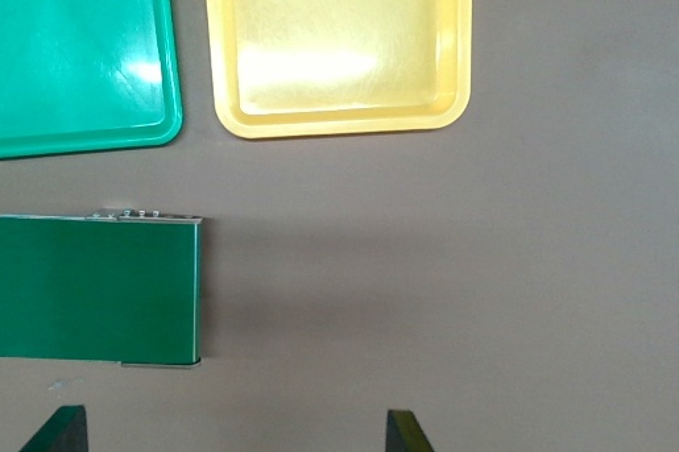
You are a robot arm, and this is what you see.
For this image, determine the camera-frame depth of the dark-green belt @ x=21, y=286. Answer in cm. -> about 51.5 centimetres
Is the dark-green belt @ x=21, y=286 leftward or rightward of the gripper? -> left
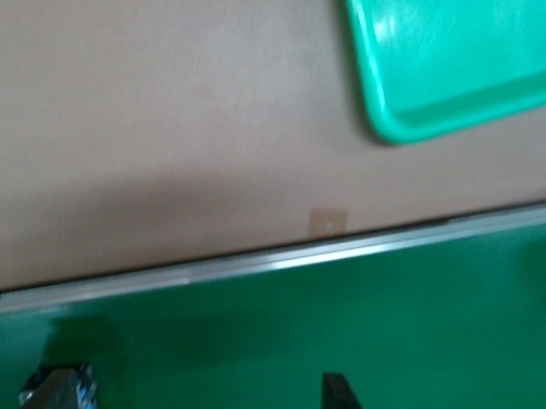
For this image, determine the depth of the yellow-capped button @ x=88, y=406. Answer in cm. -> about 24.8 centimetres
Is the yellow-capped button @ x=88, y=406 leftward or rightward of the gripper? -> left
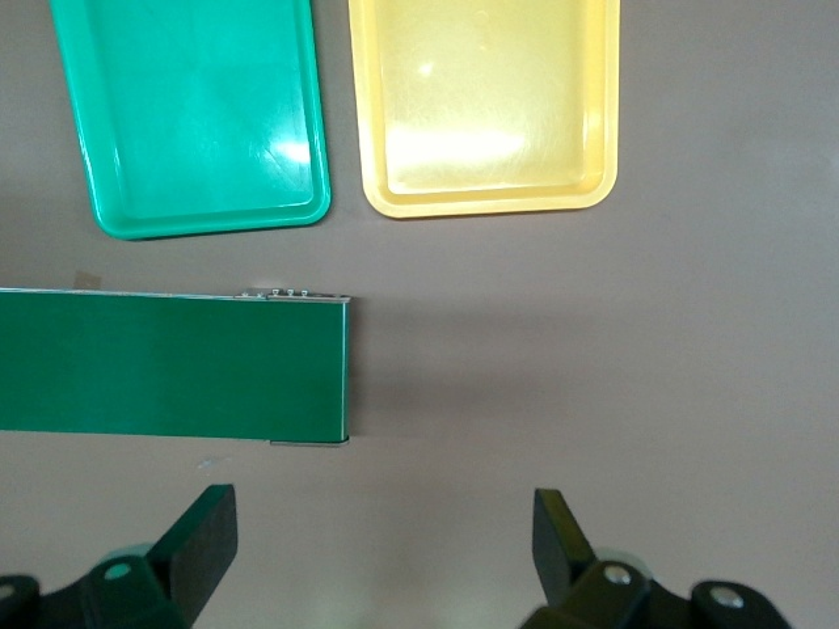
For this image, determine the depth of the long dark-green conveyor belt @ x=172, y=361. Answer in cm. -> about 51.4 centimetres
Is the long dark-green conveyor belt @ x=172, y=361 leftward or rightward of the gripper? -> left
